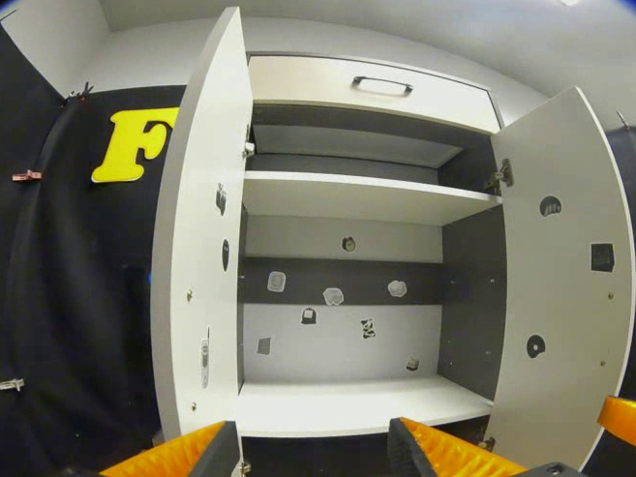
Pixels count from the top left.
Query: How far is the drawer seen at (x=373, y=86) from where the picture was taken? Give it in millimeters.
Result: around 498 mm
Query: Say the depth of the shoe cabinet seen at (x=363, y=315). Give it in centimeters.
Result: around 64.5 cm
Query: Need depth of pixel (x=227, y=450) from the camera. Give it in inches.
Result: around 4.0 in
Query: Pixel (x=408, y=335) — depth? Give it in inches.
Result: around 25.5 in
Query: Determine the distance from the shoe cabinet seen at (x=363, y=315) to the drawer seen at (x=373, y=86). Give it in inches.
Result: around 20.8 in
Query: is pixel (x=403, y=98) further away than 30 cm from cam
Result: yes
